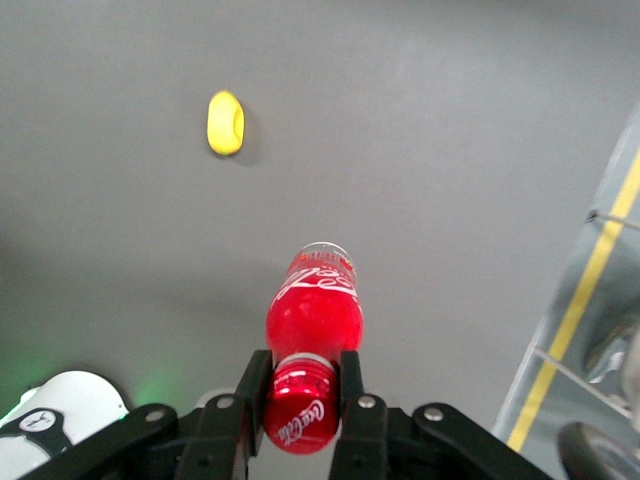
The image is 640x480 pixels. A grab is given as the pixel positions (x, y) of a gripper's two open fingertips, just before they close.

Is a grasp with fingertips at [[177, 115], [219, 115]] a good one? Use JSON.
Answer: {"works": false, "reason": "finger_hits_object"}

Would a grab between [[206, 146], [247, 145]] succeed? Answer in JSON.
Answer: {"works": true}

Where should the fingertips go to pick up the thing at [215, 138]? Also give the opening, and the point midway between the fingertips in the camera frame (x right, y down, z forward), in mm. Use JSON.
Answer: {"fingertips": [[206, 123], [247, 124]], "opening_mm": 59, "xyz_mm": [-140, -167, 550]}

